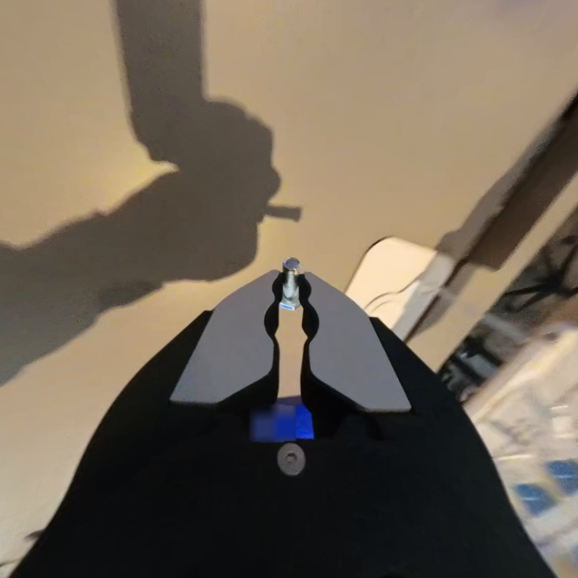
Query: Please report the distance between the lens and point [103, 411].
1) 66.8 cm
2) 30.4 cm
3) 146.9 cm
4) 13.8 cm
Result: 2) 30.4 cm
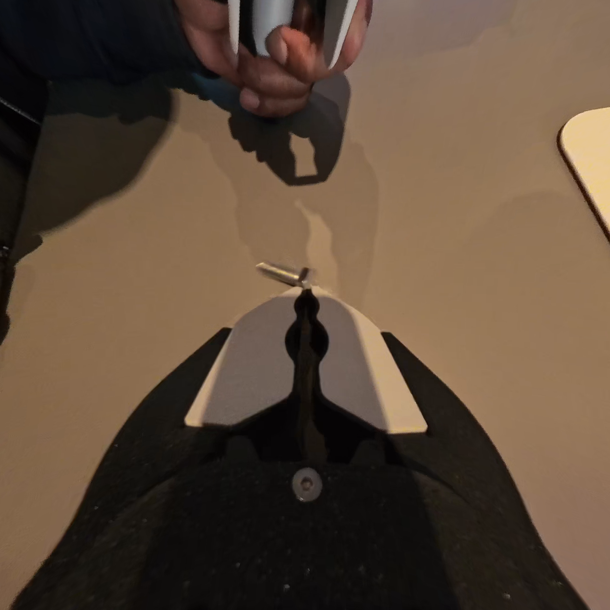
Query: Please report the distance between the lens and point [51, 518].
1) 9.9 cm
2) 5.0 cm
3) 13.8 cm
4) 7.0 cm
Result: 3) 13.8 cm
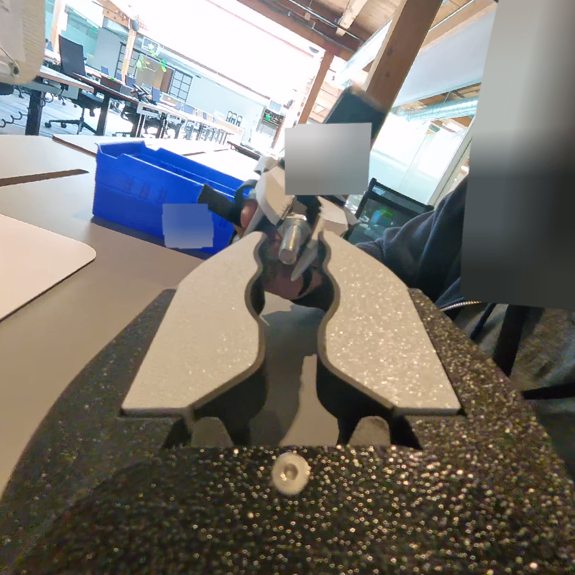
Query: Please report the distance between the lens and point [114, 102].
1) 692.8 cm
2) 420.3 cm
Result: 2) 420.3 cm
